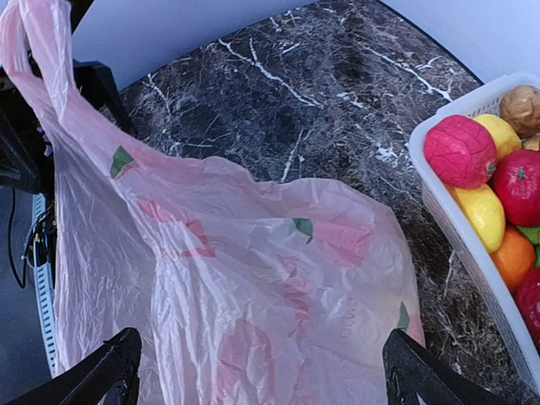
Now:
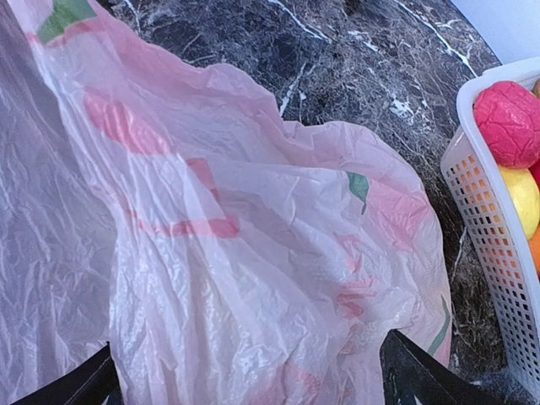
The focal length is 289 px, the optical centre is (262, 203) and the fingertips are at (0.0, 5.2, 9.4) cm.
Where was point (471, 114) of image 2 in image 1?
[421, 152]
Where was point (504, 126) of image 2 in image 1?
[446, 156]
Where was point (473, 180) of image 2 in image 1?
[439, 206]
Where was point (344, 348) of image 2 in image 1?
[297, 330]
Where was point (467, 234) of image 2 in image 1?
[455, 253]
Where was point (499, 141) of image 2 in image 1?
[446, 169]
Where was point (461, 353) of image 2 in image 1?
[463, 362]
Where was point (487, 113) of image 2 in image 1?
[431, 149]
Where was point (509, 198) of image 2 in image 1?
[459, 215]
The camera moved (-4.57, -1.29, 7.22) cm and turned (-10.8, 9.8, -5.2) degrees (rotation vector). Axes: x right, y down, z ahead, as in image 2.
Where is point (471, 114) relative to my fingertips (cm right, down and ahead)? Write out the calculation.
Same point in image 1: (421, 152)
Lens distortion: too large to triangulate
Estimated depth: about 16.6 cm
Right of the camera: about 15.2 cm
Down from the camera: about -6.5 cm
Offset = (right, down, depth) - fingertips = (15.2, -6.5, 16.6) - (0.0, 5.2, 9.4) = (15.2, -11.7, 7.2) cm
Between the fingers? no
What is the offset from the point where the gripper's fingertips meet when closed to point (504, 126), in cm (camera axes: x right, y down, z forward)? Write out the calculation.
Same point in image 1: (446, 156)
Lens distortion: too large to triangulate
Estimated depth: about 14.4 cm
Right of the camera: about 16.6 cm
Down from the camera: about -5.2 cm
Offset = (right, down, depth) - fingertips = (16.6, -5.2, 14.4) - (0.0, 5.2, 9.4) = (16.6, -10.4, 5.0) cm
Between the fingers? no
